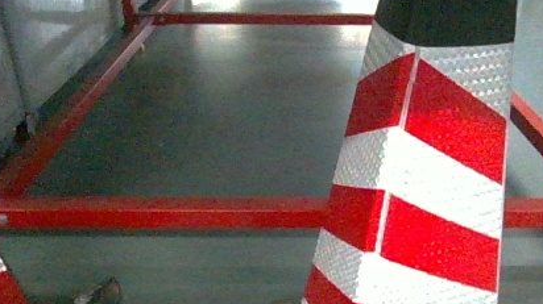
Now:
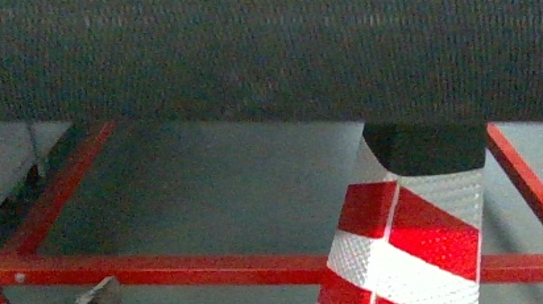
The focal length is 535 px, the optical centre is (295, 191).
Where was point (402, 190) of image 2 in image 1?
[421, 64]
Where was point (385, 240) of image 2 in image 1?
[401, 127]
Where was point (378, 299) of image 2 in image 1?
[393, 199]
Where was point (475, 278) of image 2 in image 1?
[500, 181]
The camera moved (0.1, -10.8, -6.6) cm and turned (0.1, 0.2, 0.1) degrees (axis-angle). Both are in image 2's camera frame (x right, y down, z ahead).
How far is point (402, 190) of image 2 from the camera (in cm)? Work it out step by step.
In image 1: (421, 64)
Lens distortion: small
With the camera's turn undone = (421, 64) rotated by (-0.1, -0.2, -0.1) degrees = (419, 65)
Shift in y = 65 − 190 = -125 px
Pixels from centre = 65 − 191 = -126 px
Depth = (focal length × move down − pixels from centre × move ahead) ÷ shift = (535 × (-10.8) − (-126) × (-6.6)) ÷ (-125) = (-5778 − 831.6) ÷ (-125) = -6609.6 ÷ (-125) = 52.9 cm
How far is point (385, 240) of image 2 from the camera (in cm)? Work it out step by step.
In image 1: (401, 127)
Lens distortion: small
With the camera's turn undone = (401, 127) rotated by (-0.1, -0.2, -0.1) degrees = (399, 128)
Shift in y = 128 − 240 = -112 px
Pixels from centre = 128 − 191 = -63 px
Depth = (focal length × move down − pixels from centre × move ahead) ÷ shift = (535 × (-10.8) − (-63) × (-6.6)) ÷ (-112) = (-5778 − 415.8) ÷ (-112) = -6193.8 ÷ (-112) = 55.3 cm
